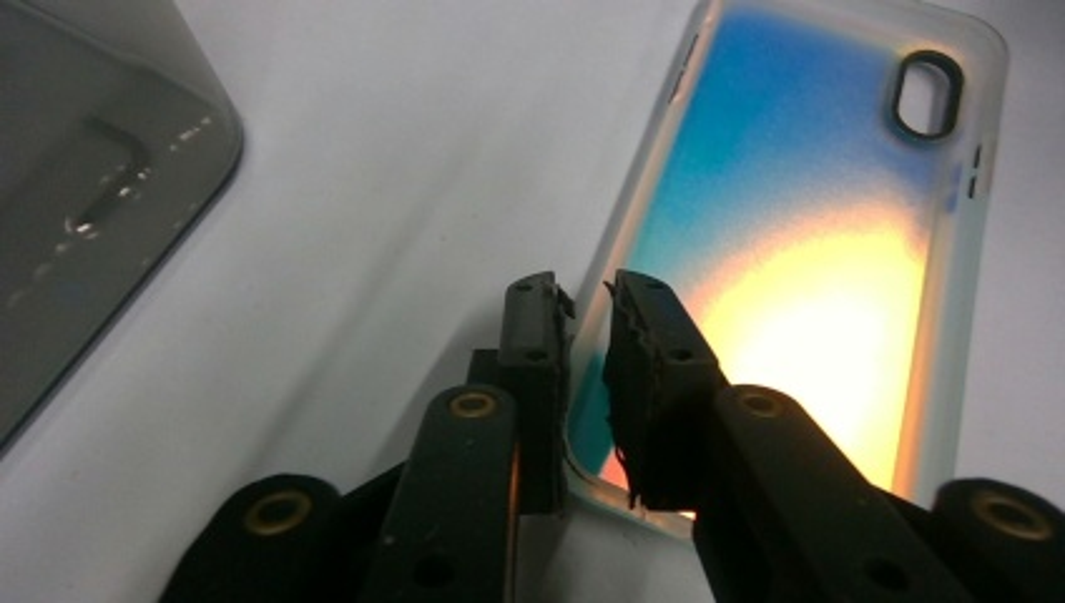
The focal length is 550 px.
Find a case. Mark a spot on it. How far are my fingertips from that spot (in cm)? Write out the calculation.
Where the fingertips would meet: pixel (578, 338), depth ≈ 11.4 cm
Case: pixel (805, 219), depth ≈ 13.0 cm
Forward = object depth − fingertip depth = 13.0 − 11.4 = 1.6 cm
Right of the fingertips ≈ 5.6 cm
Down from the fingertips ≈ -2.7 cm
Distance = √(forward² + right² + down²) = √(1.6² + 5.6² + (-2.7)²) = 6.4 cm
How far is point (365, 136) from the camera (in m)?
0.129
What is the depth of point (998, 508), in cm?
5.5
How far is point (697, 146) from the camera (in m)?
0.135
